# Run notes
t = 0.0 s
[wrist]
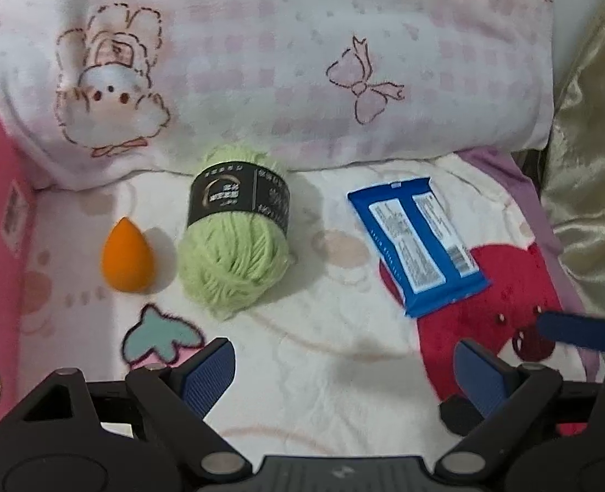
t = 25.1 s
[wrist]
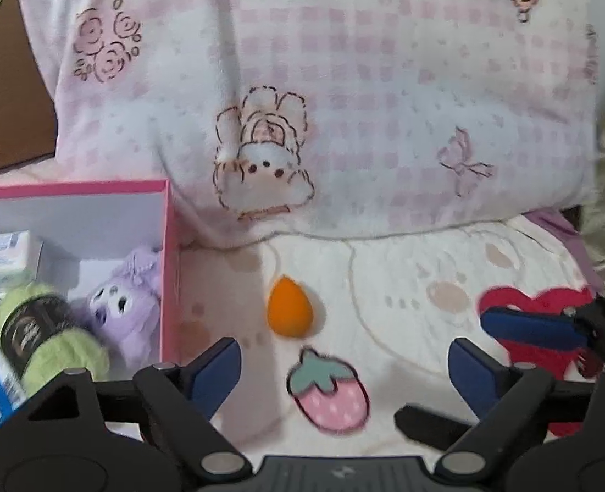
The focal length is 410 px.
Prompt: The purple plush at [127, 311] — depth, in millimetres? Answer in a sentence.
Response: Its depth is about 285 mm.

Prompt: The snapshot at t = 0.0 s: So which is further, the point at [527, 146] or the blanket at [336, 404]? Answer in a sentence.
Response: The point at [527, 146] is the more distant one.

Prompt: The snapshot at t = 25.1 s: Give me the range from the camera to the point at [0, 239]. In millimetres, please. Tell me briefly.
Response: Estimated at 286 mm.

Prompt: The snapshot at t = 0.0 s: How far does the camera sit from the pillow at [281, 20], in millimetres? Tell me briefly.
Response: 274 mm or so.

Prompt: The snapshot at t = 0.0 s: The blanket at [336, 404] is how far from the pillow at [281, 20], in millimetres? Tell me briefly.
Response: Roughly 276 mm.

